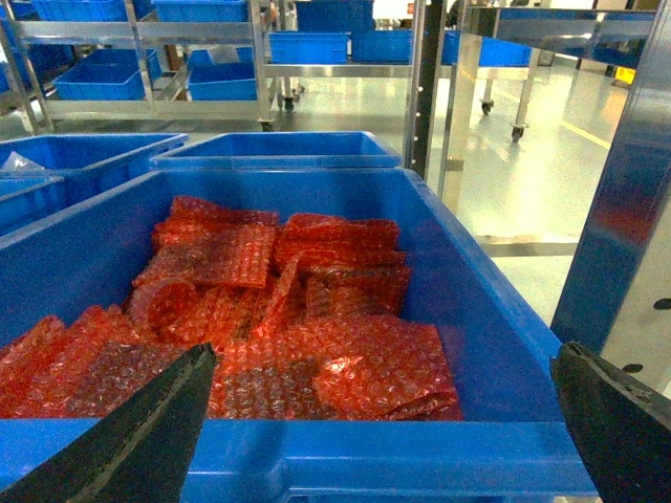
**Question:** sideways move needed to align with the steel post at pixel (628, 211) in centimetres? A rough figure will do. Count right as positive.
**Answer:** 14

